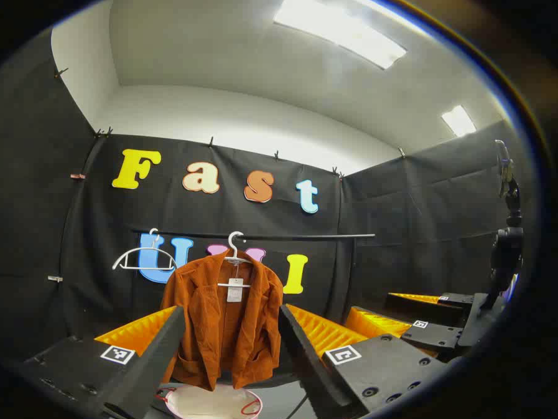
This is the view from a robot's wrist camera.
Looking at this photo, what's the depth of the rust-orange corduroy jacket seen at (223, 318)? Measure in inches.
21.7 inches
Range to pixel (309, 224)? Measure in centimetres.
140.8 centimetres
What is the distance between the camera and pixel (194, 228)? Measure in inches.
42.1 inches
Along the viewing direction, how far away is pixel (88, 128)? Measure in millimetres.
765 millimetres
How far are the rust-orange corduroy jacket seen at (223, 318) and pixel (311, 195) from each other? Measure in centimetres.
115.4 centimetres
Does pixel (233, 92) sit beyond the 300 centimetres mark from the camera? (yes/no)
No
